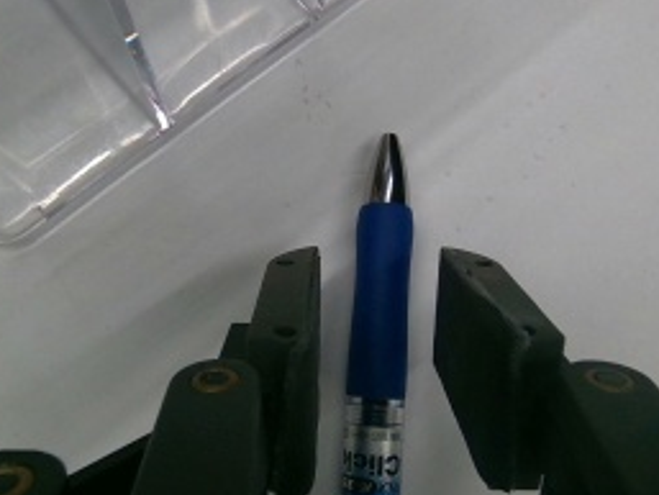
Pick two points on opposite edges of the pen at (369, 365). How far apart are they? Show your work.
True size ≈ 1.1 cm
Endpoints: (349, 365), (406, 366)
Size in the image = √((406 − 349)² + (366 − 365)²) = 57 px
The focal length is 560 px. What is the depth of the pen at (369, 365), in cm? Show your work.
Distance = focal length × true size / size in the image = 560 × 1.1 / 57 = 10.8 cm
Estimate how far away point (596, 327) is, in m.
0.12
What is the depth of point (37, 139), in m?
0.11
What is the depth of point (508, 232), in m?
0.12
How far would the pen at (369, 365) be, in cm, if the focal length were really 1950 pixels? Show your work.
Distance = focal length × true size / size in the image = 1950 × 1.1 / 57 = 37.6 cm
